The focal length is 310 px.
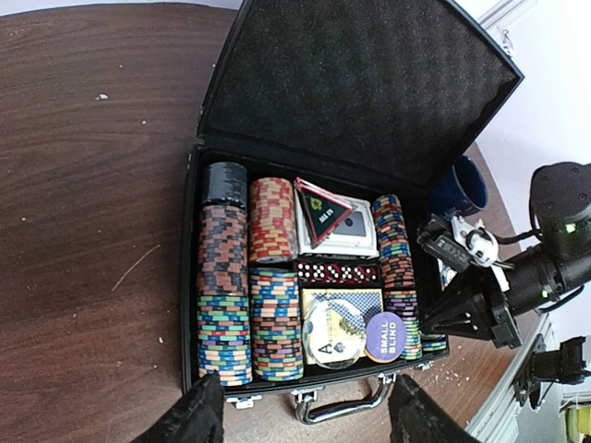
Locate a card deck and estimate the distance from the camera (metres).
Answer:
(344, 303), 0.271 metres

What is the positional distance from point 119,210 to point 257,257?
12.4 cm

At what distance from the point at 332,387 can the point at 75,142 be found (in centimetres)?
33.3

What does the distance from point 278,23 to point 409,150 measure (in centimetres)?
20.7

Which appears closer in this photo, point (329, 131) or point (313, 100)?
point (313, 100)

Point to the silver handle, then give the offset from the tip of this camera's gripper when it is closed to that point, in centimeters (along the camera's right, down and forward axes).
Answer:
[342,406], offset (3.5, 11.5, 17.0)

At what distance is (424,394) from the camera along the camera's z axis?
0.248ft

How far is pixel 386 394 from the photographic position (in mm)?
281

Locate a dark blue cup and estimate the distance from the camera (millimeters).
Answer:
[459,187], 352 millimeters

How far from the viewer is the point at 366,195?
1.093 ft

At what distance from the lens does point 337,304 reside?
0.879 feet

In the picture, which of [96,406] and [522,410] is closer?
[96,406]

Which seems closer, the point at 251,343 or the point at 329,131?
the point at 251,343

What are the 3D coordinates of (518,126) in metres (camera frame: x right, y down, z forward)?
(0.515, -0.248, 0.596)

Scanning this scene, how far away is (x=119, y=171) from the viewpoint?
23.7 cm

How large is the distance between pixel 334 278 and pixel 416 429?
224mm

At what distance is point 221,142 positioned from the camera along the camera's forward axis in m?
0.25

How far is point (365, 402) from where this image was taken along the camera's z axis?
275 millimetres

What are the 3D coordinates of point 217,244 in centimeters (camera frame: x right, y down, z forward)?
(-6.3, 1.0, 22.0)

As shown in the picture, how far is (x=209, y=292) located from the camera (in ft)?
0.69
